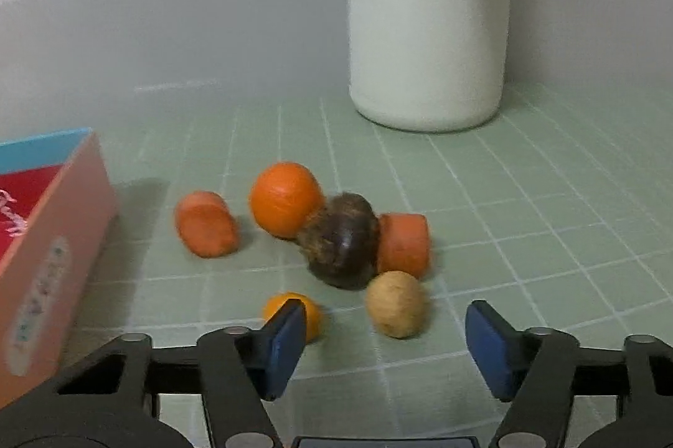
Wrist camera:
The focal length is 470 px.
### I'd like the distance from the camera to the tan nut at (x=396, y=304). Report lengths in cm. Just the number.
17.5

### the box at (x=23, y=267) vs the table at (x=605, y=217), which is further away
table

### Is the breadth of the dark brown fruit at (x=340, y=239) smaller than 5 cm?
Yes.

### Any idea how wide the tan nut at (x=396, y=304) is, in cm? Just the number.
2.7

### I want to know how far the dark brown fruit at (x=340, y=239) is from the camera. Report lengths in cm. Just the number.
19.5

